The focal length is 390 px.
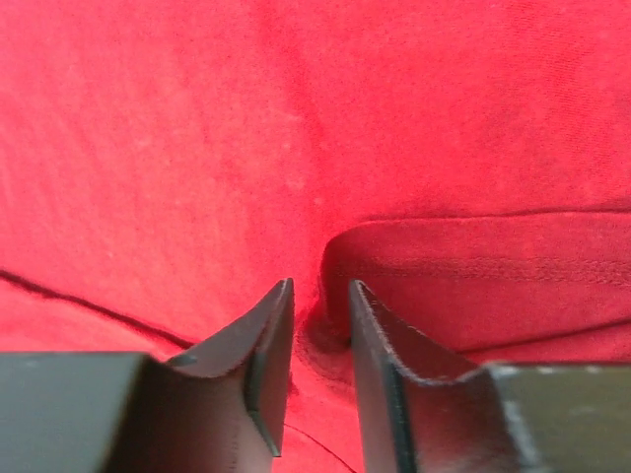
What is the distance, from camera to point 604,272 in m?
0.127

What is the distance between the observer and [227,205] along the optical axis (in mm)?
184

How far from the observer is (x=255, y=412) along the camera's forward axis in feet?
0.224

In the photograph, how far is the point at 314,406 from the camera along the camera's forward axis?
0.195 m

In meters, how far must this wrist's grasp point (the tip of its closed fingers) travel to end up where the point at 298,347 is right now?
0.044

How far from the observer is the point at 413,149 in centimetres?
14.1

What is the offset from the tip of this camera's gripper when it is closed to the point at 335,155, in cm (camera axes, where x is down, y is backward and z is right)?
(-5.2, -0.4, 0.6)

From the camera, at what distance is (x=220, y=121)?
171 millimetres

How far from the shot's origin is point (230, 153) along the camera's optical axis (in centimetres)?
17.4

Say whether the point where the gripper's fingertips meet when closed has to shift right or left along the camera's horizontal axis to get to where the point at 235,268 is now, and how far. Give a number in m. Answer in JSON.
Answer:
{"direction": "left", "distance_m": 0.043}

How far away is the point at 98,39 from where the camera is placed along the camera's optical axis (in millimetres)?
184

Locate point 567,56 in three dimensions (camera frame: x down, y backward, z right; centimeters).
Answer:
(-5.6, -11.5, 7.3)

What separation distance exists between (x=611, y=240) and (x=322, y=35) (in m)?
0.122

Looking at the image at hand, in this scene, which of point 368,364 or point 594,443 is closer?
point 594,443

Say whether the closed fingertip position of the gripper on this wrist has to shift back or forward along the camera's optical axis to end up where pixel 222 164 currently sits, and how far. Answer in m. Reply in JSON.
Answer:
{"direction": "forward", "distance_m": 0.028}

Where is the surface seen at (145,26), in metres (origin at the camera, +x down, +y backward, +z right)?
(-0.097, -0.171, -0.079)

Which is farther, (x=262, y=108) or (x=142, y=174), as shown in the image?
(x=142, y=174)

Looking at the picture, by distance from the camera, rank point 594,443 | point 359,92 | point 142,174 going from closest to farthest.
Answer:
point 594,443
point 359,92
point 142,174

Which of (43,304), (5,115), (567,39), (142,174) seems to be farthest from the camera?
(43,304)

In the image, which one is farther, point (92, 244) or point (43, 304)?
point (43, 304)

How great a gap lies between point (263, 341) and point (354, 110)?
0.096m

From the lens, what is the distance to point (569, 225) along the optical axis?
0.128 m

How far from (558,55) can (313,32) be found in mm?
83

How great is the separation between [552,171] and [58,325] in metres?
0.307

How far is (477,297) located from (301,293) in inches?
3.02

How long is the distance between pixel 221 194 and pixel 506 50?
0.421 ft

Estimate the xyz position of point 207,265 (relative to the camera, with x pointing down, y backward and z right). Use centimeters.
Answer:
(1.2, -20.1, -6.0)
